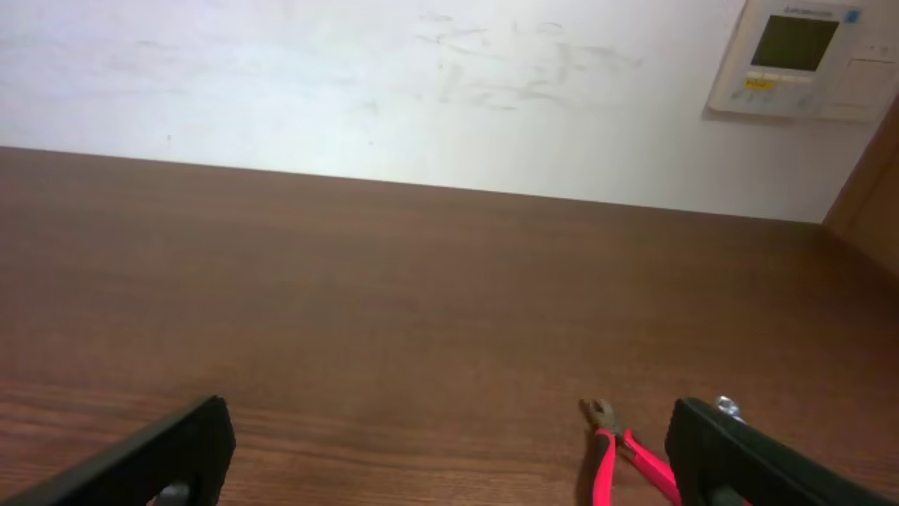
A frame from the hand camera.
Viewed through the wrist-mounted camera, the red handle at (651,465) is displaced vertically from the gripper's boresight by 162mm down.
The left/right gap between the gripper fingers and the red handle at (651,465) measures 124mm to the right.
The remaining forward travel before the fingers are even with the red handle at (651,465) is 126mm.
